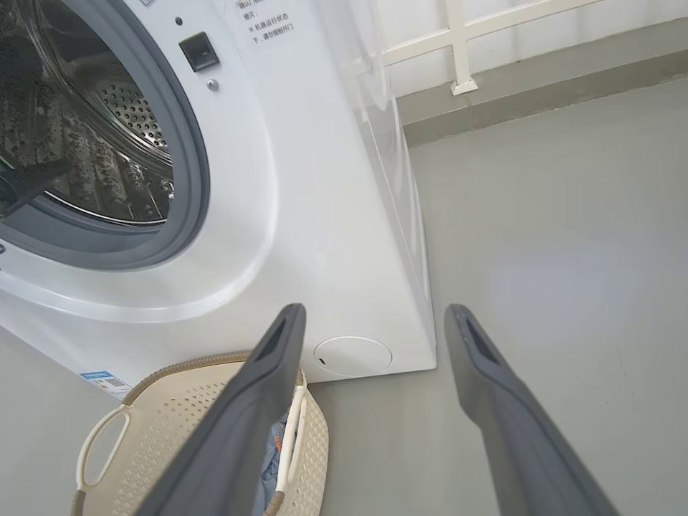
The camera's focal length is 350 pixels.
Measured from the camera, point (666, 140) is 65 cm away.
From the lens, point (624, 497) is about 32 cm away.
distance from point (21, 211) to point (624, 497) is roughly 73 cm
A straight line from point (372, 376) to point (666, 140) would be 75 cm long.
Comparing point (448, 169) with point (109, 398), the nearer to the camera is point (109, 398).
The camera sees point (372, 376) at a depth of 53 cm.
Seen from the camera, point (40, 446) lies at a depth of 69 cm.
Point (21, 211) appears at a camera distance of 42 cm.
